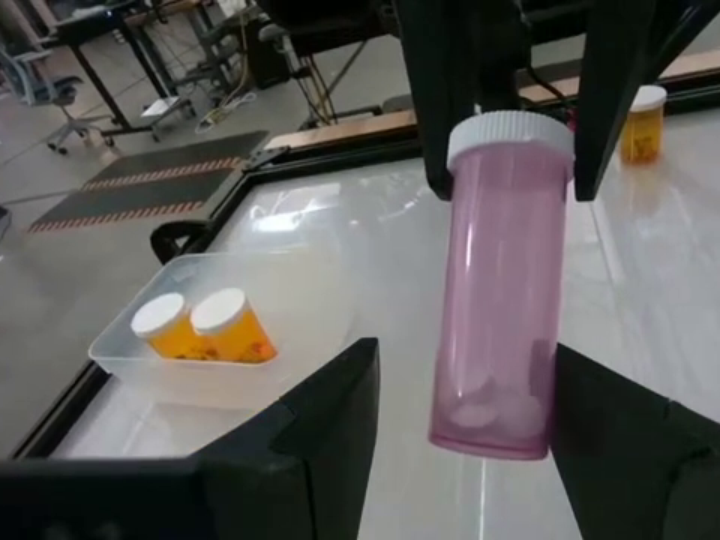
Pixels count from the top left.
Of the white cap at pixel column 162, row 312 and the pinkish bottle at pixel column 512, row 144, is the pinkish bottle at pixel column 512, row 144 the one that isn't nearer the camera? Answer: no
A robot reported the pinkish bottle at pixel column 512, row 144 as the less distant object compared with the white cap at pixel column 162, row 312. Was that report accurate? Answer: yes
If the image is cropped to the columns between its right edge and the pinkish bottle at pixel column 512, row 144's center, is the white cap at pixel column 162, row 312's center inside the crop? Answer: no
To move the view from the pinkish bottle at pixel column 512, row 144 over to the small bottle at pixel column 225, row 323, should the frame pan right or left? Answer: left
